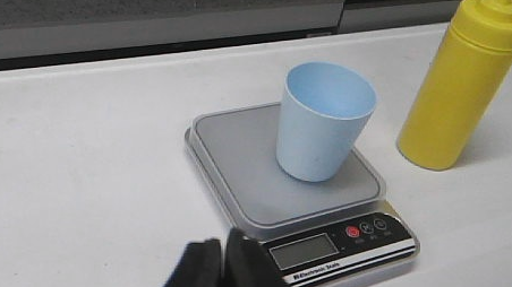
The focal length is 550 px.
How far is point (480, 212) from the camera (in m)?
0.54
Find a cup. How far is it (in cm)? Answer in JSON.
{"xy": [322, 121], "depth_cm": 42.0}
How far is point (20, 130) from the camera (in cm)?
53.5
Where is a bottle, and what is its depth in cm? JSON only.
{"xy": [459, 83], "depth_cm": 50.5}
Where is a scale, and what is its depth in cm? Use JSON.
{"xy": [303, 187], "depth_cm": 47.7}
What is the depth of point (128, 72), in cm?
62.7
